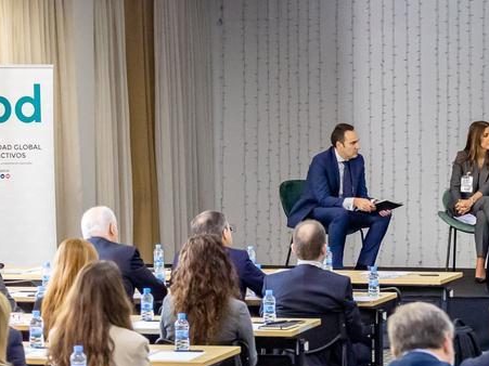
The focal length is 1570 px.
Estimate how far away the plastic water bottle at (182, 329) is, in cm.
803.9
